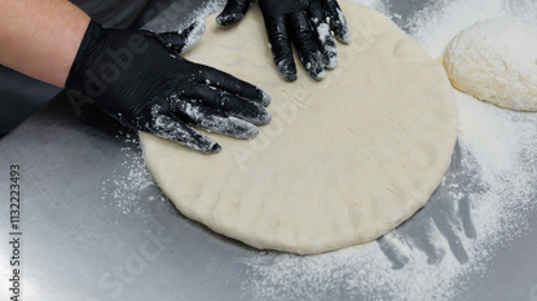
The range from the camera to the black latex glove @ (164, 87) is 86 cm.
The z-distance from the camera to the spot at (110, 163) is 87 cm.
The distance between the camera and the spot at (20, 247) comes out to 82 cm.
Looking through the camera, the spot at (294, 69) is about 90 cm away.
